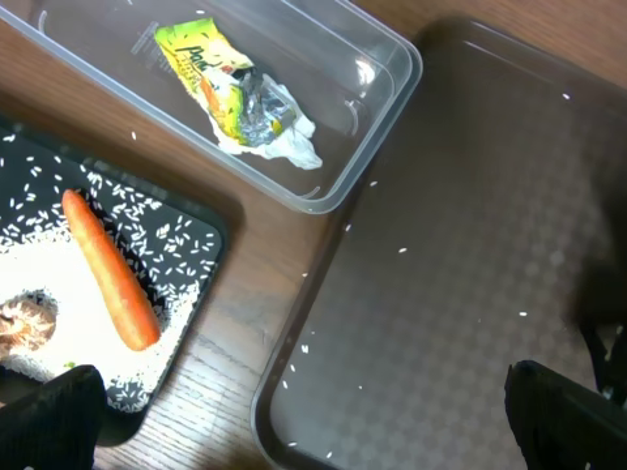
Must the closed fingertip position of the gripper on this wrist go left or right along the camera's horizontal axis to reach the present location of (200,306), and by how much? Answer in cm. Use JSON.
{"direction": "left", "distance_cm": 9.0}

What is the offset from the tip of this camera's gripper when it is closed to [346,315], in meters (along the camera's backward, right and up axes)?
(-0.256, 0.030, -0.033)

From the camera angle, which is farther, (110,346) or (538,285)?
(538,285)

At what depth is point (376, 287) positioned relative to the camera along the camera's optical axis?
356 millimetres

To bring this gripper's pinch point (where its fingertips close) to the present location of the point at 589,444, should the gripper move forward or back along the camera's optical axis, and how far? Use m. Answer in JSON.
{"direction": "back", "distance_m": 0.025}

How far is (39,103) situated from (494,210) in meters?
0.40

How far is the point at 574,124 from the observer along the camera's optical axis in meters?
0.38

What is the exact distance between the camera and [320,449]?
1.117ft

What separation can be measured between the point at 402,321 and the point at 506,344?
0.09 metres

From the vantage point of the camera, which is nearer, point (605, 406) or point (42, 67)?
point (605, 406)

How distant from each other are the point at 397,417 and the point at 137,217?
0.27 metres

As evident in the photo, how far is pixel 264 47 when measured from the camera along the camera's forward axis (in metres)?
0.37

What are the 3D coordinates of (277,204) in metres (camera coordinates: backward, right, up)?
(-0.360, -0.031, 0.026)

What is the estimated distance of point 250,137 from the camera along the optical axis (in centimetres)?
30.8

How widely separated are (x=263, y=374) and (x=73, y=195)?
210 mm

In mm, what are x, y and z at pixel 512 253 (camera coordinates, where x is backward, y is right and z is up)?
(-367, 171, -16)

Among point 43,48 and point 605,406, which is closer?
point 605,406

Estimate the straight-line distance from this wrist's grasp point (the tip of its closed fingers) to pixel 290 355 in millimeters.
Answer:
259

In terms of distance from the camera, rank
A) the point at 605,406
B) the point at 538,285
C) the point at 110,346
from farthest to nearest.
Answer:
the point at 538,285 > the point at 110,346 > the point at 605,406

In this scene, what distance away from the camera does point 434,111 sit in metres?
0.38

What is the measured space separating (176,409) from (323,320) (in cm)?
13.8

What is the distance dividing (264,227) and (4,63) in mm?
265

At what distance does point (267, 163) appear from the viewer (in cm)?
36.1

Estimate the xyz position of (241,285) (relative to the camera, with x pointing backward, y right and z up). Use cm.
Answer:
(-35.1, -6.0, -4.2)

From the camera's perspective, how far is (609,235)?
37.5cm

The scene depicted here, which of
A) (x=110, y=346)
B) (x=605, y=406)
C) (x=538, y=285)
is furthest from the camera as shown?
(x=538, y=285)

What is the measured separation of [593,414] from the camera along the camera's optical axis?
70 millimetres
